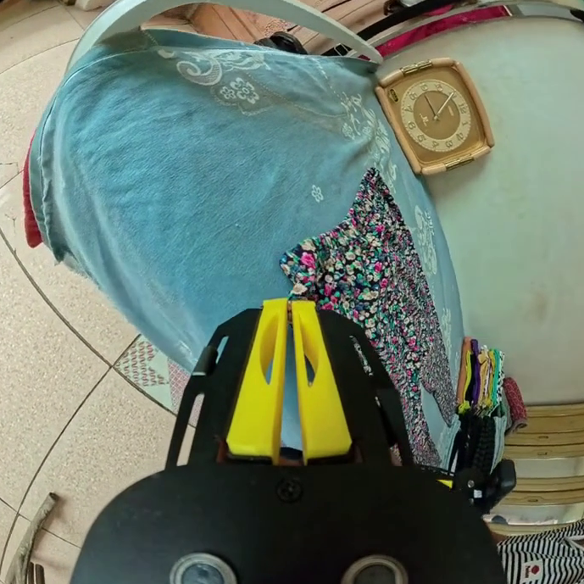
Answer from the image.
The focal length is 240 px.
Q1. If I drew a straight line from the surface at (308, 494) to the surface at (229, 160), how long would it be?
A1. 10.2 inches

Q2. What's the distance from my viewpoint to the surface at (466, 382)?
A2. 42.4 inches

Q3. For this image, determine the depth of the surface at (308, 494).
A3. 1.7 inches

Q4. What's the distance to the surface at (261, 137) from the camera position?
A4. 10.2 inches

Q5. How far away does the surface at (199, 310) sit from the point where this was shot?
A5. 8.0 inches

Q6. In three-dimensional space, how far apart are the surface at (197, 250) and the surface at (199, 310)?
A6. 2.1 inches

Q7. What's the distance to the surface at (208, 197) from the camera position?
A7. 7.7 inches

